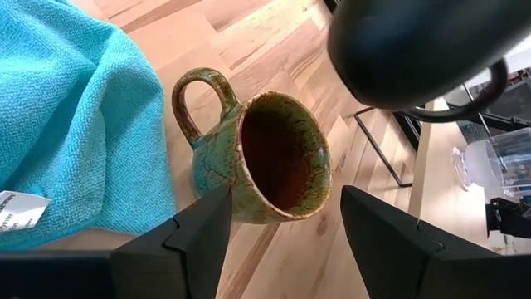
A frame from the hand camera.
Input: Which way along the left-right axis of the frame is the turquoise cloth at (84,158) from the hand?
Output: Left.
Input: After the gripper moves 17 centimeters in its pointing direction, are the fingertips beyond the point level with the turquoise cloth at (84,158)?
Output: Yes.
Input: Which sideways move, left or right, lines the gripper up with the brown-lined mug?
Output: Left.
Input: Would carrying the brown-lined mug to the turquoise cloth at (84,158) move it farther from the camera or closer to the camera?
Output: Closer.
